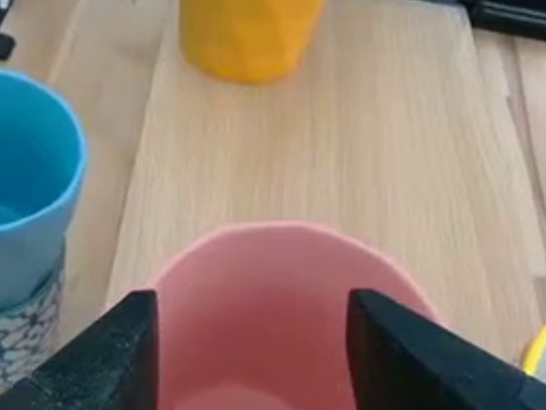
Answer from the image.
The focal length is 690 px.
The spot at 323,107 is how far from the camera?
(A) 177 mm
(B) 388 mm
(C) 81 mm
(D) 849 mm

B

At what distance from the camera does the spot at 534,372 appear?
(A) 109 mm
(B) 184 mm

B

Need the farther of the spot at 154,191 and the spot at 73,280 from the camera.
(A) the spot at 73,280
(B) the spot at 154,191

A

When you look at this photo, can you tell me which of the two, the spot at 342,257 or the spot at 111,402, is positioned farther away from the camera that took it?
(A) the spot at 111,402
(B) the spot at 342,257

B

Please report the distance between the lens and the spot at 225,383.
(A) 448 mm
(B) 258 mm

B

